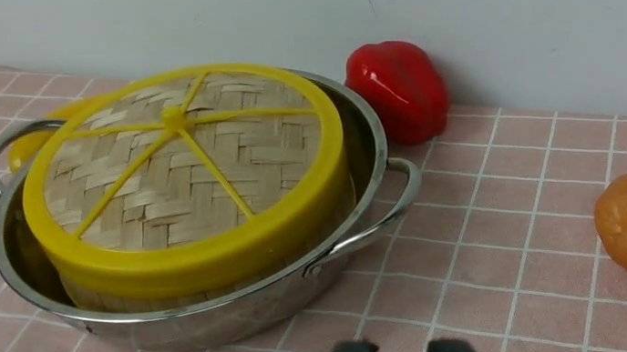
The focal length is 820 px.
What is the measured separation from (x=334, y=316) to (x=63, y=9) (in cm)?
47.1

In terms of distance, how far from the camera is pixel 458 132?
27.60 inches

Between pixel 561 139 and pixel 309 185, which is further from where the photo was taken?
pixel 561 139

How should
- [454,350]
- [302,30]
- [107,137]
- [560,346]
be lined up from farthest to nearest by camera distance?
[302,30] > [107,137] > [560,346] > [454,350]

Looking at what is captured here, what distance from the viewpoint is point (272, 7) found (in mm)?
742

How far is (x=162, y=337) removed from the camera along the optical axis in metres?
0.53

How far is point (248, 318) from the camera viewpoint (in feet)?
1.73

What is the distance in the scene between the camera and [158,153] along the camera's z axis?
0.58 metres

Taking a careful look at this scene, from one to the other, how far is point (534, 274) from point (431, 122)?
18.2cm

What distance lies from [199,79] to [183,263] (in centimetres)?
19.5

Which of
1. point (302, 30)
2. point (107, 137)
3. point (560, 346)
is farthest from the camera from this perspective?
point (302, 30)

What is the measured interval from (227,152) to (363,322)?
148 millimetres

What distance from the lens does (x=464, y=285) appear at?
1.831ft

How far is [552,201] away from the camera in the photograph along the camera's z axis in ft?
1.98

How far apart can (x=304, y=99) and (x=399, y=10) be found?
0.14m

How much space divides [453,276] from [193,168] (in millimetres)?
192

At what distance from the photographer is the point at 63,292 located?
21.96 inches

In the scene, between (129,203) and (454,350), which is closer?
(454,350)

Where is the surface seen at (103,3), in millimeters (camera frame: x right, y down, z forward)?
(-202, -167, 821)

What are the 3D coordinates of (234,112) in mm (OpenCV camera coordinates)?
(-56, -46, 601)

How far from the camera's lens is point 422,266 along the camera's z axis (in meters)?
0.58

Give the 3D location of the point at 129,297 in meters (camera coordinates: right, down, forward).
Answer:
(-0.112, 0.075, 0.517)

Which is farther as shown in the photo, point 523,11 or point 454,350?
point 523,11
